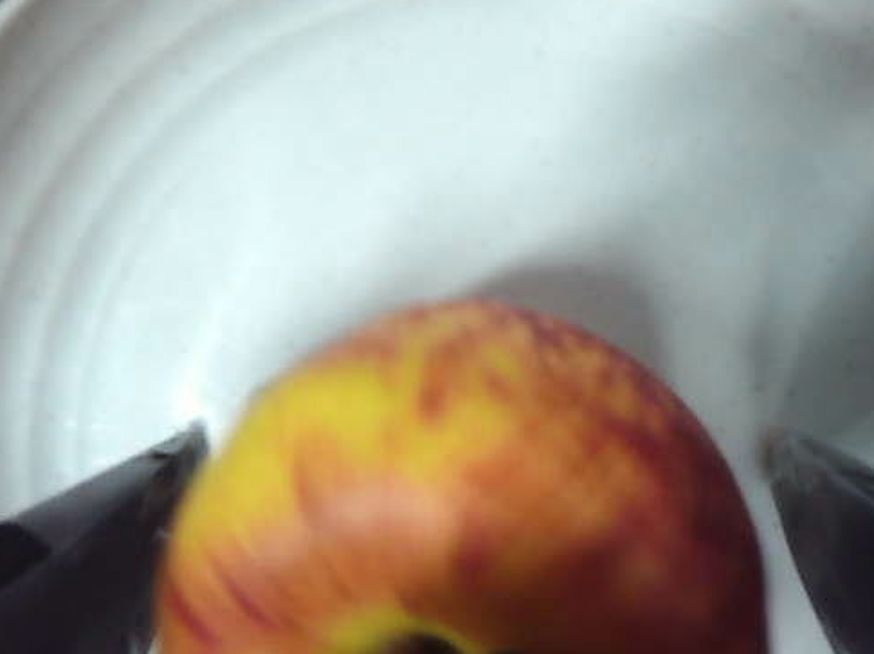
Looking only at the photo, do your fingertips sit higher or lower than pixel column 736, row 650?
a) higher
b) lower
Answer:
a)
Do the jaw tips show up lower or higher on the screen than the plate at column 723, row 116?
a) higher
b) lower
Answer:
b)
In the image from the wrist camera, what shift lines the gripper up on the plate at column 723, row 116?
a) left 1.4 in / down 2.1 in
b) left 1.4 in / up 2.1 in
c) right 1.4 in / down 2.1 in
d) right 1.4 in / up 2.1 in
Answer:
d)
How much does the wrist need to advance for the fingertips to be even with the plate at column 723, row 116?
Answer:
0.4 in
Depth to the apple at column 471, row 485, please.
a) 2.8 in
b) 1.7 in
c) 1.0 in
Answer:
a)
